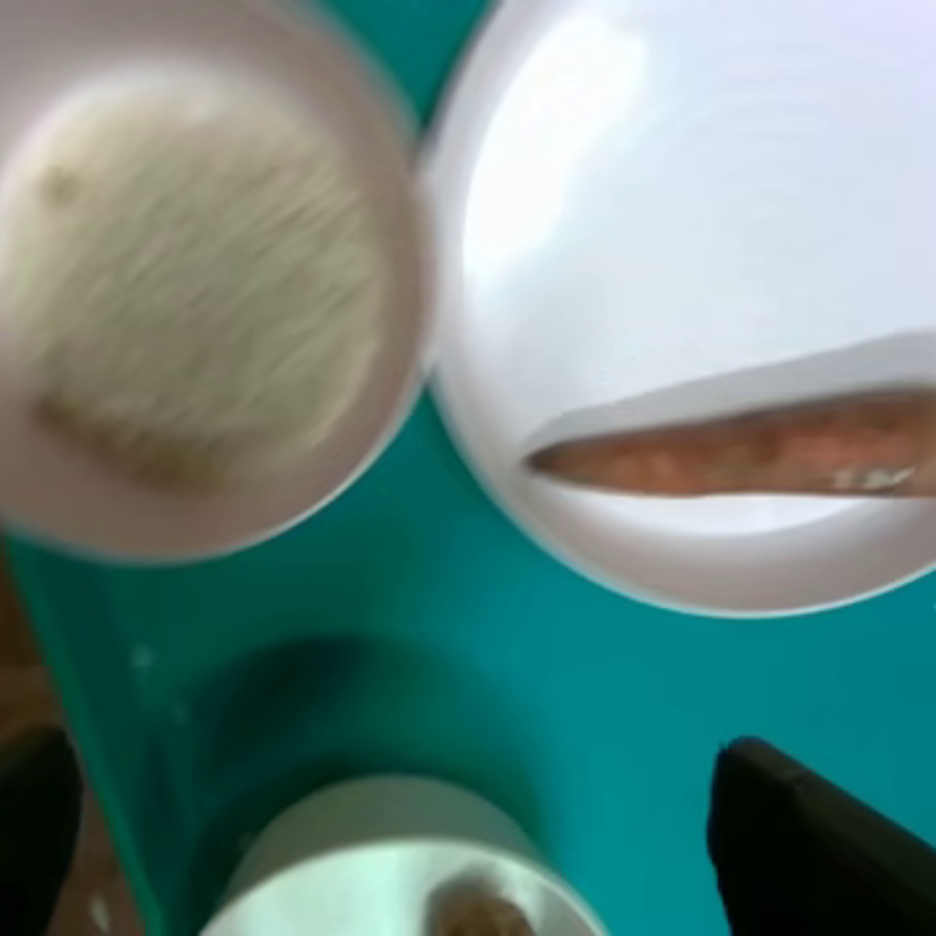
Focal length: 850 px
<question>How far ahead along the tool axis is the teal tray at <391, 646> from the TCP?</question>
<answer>12.7 centimetres.</answer>
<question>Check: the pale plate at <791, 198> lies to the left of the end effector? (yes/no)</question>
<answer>No.</answer>
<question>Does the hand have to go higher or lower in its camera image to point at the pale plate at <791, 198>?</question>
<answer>Up.</answer>
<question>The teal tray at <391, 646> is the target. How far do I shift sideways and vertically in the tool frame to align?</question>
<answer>Left: 0.1 centimetres / down: 8.1 centimetres.</answer>
